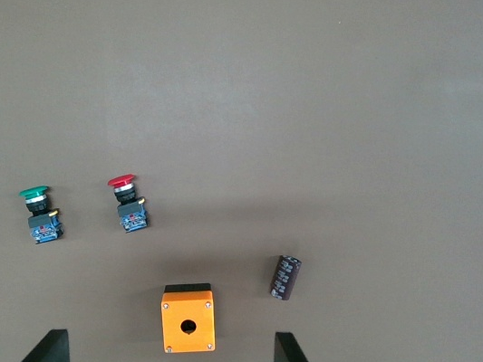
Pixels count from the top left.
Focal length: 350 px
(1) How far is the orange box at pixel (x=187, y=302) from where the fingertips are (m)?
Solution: 0.329 metres
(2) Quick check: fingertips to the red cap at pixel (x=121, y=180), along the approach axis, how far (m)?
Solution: 0.330 metres
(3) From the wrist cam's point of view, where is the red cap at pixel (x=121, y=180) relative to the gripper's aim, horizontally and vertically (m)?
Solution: 0.091 metres left; 0.067 metres up
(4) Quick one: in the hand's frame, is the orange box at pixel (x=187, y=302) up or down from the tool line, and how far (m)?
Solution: 0.101 metres down
